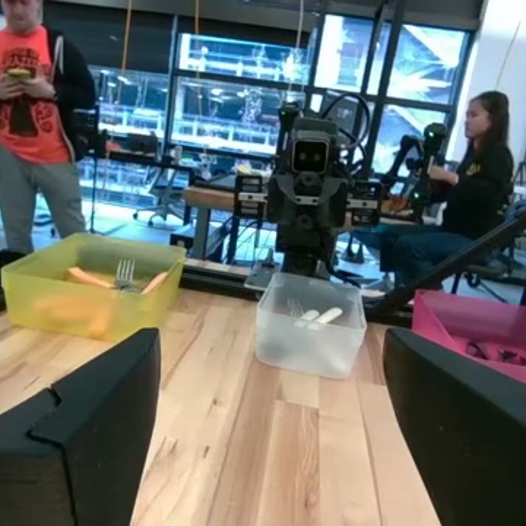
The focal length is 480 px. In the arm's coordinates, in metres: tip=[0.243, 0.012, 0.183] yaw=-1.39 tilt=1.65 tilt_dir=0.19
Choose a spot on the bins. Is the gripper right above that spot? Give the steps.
Bins: pixel (310, 335)
Spot straight below the gripper: below the picture
Gap right in the picture ≈ 0.103 m
Gap up in the picture ≈ 0.399 m
Picture right, in the arm's axes = (cos(yaw), sin(yaw)) = (cos(-1.39), sin(-1.39)) = (0.180, -0.984)
Picture up, in the arm's axes = (-sin(yaw), cos(yaw)) = (0.984, 0.180)
Move = gap right * picture right + gap up * picture up = 0.103 * (0.180, -0.984) + 0.399 * (0.984, 0.180) = (0.411, -0.030) m
Goal = tip + move = (0.243, 0.012) + (0.411, -0.030) = (0.654, -0.018) m
Distance to move = sqrt(0.411^2 + (-0.030)^2) = 0.412 m
Lined up (within 0.02 m)? 0.412 >= 0.02, so no
